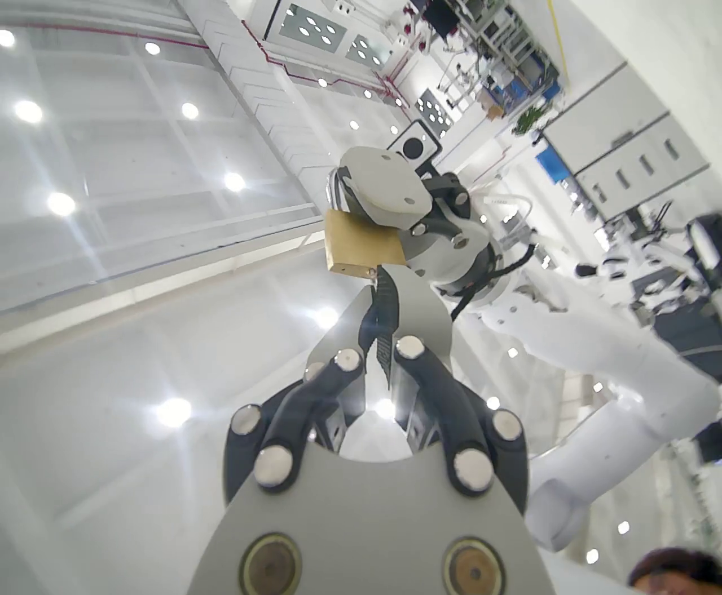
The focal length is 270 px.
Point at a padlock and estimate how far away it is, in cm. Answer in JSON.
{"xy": [361, 246], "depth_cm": 13.1}
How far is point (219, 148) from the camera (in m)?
3.791
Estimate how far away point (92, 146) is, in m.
2.865
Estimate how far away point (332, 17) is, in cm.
507.0
